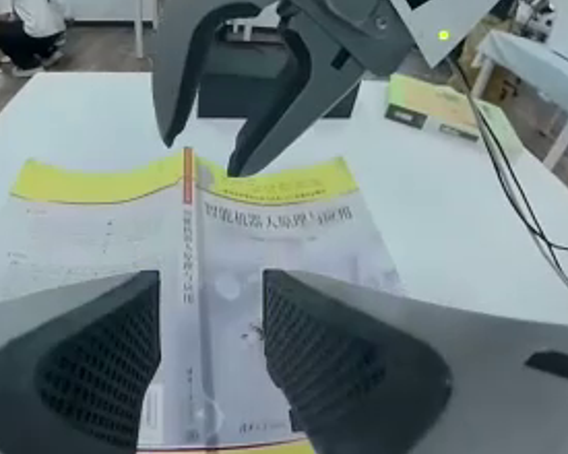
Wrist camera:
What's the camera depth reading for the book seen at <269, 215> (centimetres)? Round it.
around 32 cm
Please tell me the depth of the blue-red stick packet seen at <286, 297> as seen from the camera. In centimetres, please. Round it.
no blue-red stick packet visible
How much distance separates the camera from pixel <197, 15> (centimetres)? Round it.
around 12 cm
